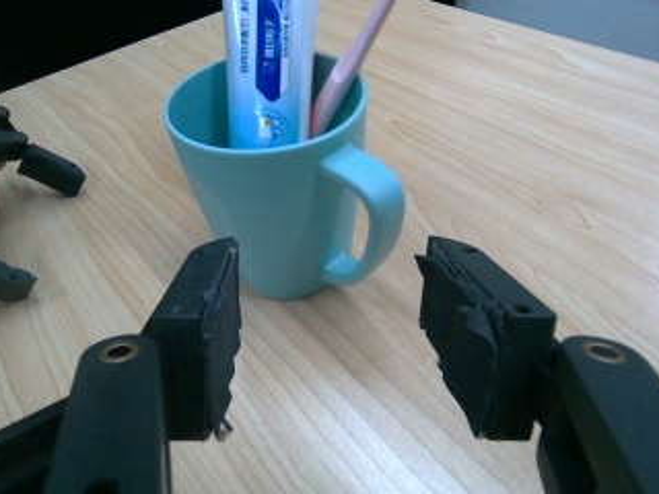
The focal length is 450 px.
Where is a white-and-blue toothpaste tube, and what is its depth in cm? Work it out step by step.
Pixel: (268, 25)
Edge pixels: (227, 74), (311, 74)
Size in the image = 311 - 227 = 84 px
Physical size ~ 3.6 cm
Distance = focal length * physical size / size in the image = 450 * 3.6 / 84 = 19.3 cm
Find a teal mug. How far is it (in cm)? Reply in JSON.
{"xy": [276, 194], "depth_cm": 17.6}
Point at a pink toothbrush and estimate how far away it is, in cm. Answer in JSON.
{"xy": [347, 66], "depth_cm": 18.9}
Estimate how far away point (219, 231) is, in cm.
21.2
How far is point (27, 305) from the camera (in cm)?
25.6
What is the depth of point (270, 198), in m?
0.18
